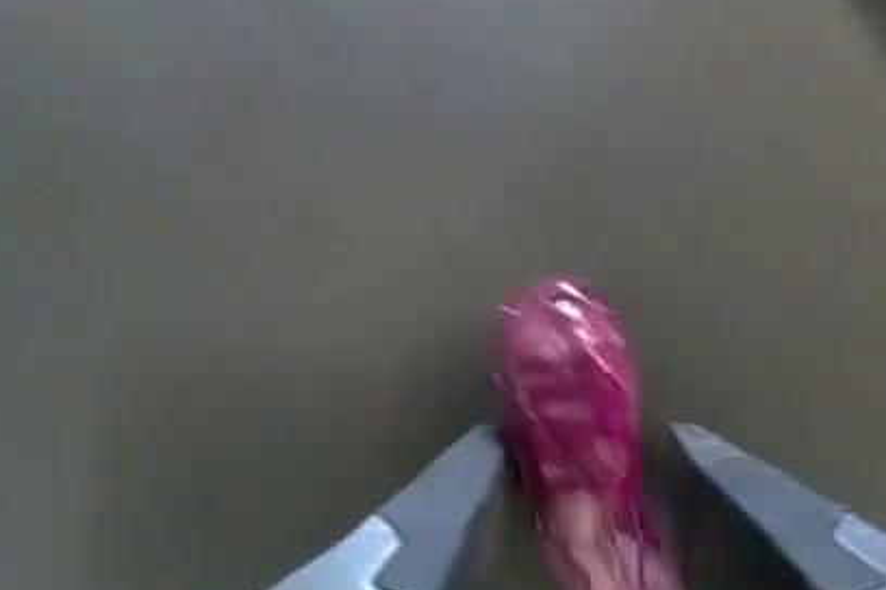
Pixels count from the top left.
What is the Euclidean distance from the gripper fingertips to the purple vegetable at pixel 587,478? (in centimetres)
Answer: It measures 1.4 centimetres.
